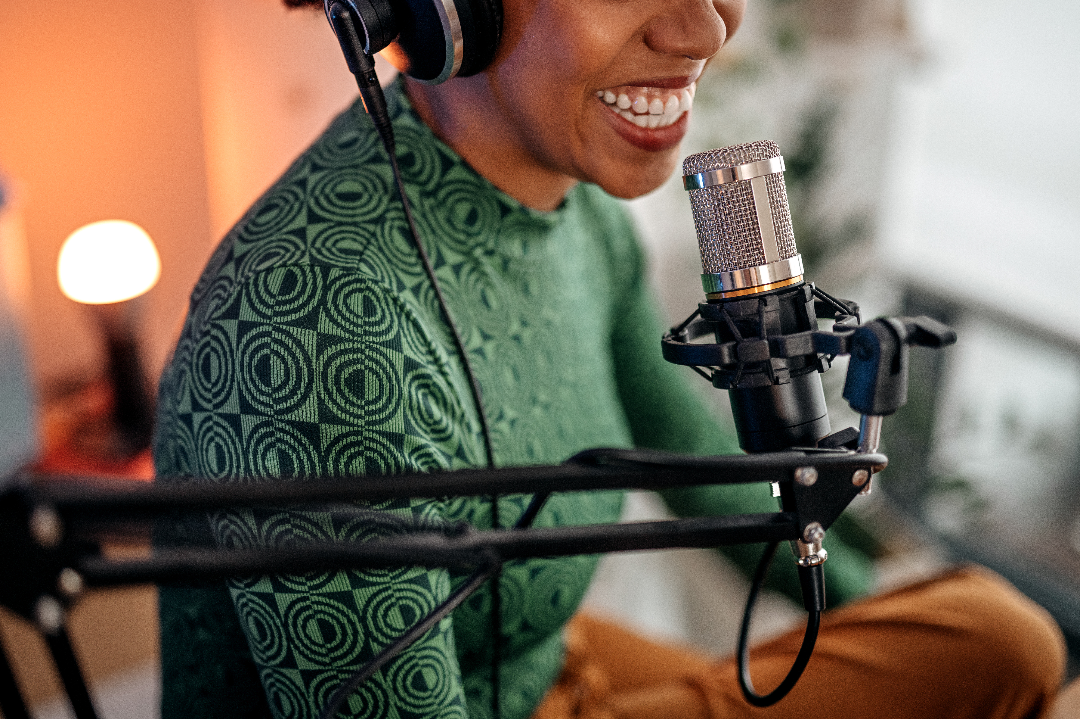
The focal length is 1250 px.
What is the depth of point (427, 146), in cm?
84.7
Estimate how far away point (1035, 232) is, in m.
1.784
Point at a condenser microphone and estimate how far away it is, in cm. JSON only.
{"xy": [756, 294], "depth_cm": 64.4}
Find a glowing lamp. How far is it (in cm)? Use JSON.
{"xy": [108, 292], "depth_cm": 137.9}
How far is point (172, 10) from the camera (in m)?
1.454
